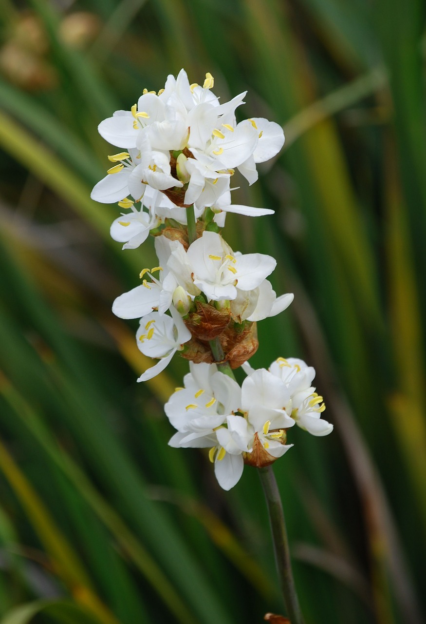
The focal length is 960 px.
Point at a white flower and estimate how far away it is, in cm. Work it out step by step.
Location: (225, 267)
Edges: (187, 258), (268, 274)
Size in the image = sqrt((268 - 187)^2 + (274 - 258)^2) = 83 px
True size: about 2.6 cm
Depth = focal length * true size / size in the image = 960 * 2.6 / 83 = 30.1 cm
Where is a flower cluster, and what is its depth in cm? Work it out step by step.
Location: (203, 272)
Edges: (169, 75), (238, 478)
Size in the image = sqrt((238 - 169)^2 + (478 - 75)^2) = 409 px
True size: about 12.9 cm
Depth = focal length * true size / size in the image = 960 * 12.9 / 409 = 30.3 cm
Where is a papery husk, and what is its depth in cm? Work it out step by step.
Location: (240, 343)
Edges: (230, 364), (250, 322)
Size in the image = sqrt((250 - 230)^2 + (364 - 322)^2) = 47 px
True size: about 1.5 cm
Depth = focal length * true size / size in the image = 960 * 1.5 / 47 = 30.6 cm
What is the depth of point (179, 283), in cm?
29.7
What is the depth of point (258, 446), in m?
0.30
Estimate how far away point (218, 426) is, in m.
0.31
